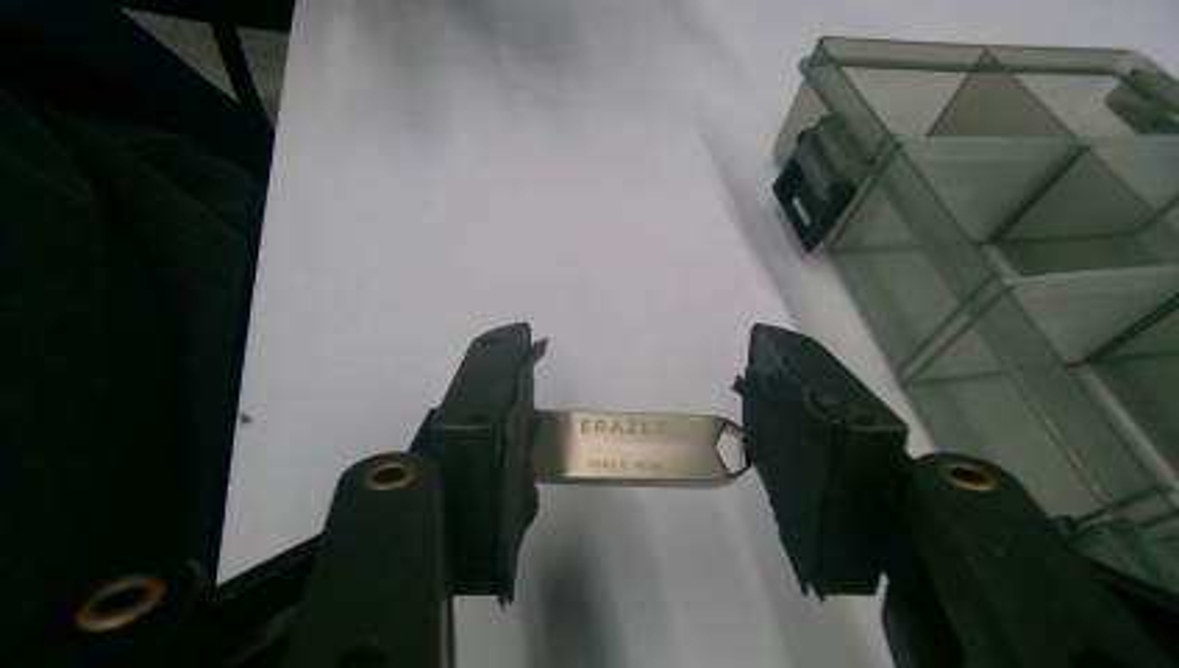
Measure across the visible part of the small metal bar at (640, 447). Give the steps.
Real size ≈ 1.1 cm
Edges: (640, 485), (641, 413)
Size in the image = √((641 - 640)² + (485 - 413)²) = 72 px
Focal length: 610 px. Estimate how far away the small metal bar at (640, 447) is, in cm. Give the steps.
Depth = focal length · real size / size in the image = 610 · 1.1 / 72 = 9.3 cm
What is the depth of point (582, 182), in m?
0.194
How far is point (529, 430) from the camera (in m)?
0.087
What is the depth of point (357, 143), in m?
0.191
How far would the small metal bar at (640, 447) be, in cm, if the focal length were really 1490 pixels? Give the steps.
Depth = focal length · real size / size in the image = 1490 · 1.1 / 72 = 22.8 cm
